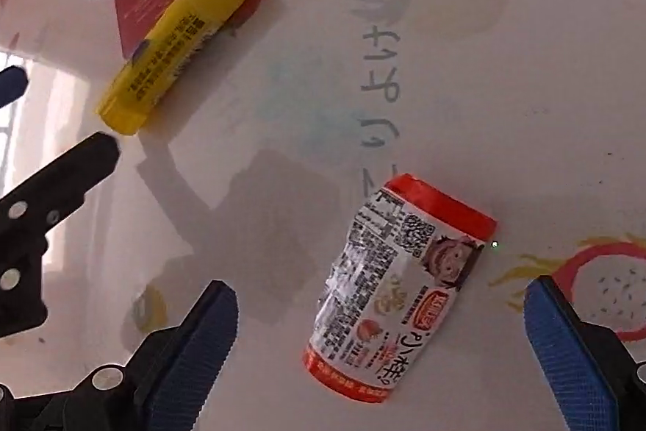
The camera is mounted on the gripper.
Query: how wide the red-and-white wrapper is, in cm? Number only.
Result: 4.1
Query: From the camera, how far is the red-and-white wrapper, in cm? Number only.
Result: 13.4
